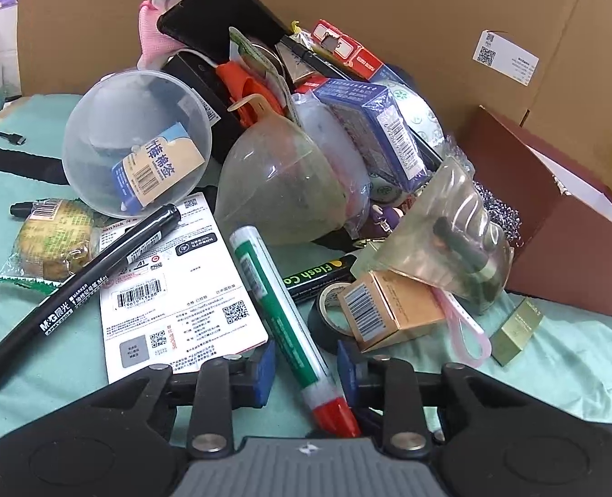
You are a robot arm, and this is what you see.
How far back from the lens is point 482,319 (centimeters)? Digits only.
22.1
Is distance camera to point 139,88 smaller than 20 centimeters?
yep
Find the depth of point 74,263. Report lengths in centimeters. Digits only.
14.7
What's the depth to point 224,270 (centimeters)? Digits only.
16.0
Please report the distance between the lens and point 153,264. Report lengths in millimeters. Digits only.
164
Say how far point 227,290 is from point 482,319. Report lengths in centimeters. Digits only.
18.3
